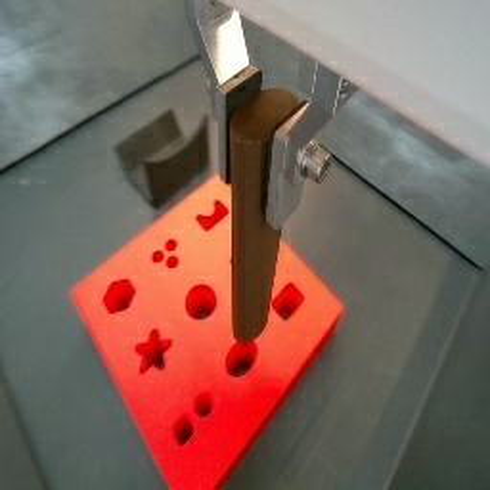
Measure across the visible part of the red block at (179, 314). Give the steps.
Actual span ≈ 23.0 cm
Edge pixels: (119, 251), (272, 411)
Span in pixels = √((272 − 119)² + (411 − 251)²) = 221 px
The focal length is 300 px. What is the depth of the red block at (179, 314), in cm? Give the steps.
Distance from the camera = focal length × actual span ÷ span in pixels = 300 × 23.0 ÷ 221 = 31.2 cm
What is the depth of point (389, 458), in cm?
31.9
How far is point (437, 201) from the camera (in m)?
0.459
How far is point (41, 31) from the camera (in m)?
0.497
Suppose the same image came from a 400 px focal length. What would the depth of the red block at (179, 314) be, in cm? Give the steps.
Distance from the camera = focal length × actual span ÷ span in pixels = 400 × 23.0 ÷ 221 = 41.6 cm
